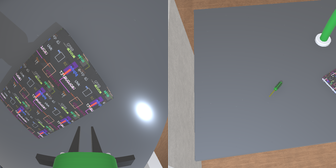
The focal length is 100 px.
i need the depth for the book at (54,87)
approximately 15.1 cm
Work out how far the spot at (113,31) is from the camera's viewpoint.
approximately 13.6 cm
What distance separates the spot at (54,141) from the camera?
approximately 21.6 cm
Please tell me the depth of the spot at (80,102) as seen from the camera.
approximately 15.9 cm
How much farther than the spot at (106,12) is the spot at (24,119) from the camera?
approximately 5.2 cm
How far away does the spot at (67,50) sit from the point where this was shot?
approximately 13.3 cm
